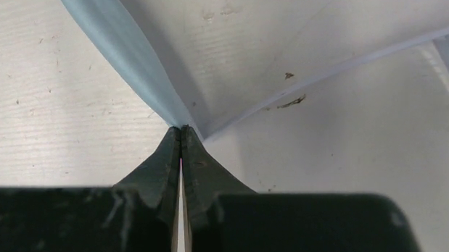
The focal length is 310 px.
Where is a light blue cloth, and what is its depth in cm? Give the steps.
Location: (101, 15)
Opposite edges: (98, 48), (134, 20)
Span in the image = √((134 - 98)² + (48 - 20)²) = 46 px
Real span ≈ 2.4 cm
Depth = focal length · real span / span in the image = 310 · 2.4 / 46 = 16.2 cm
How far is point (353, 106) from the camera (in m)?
0.179
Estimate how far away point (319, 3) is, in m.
0.177
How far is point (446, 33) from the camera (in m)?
0.165
